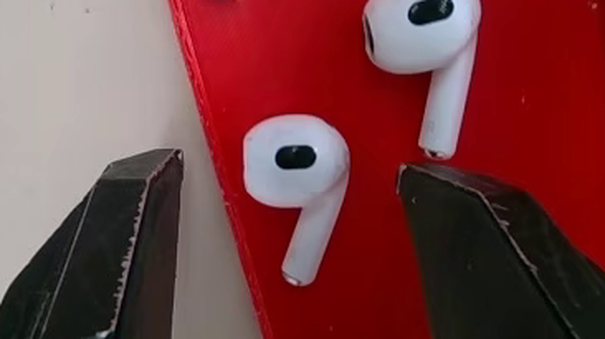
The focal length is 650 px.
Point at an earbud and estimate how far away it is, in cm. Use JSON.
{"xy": [295, 154], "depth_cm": 10.6}
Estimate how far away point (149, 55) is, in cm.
11.3
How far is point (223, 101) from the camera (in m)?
0.114
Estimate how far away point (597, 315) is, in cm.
6.3
